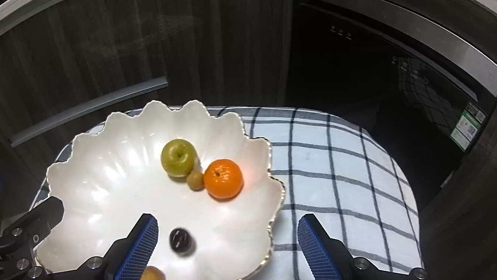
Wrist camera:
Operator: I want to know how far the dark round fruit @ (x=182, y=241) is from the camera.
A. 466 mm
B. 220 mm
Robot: B.
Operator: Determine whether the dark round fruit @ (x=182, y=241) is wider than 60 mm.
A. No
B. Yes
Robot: A.
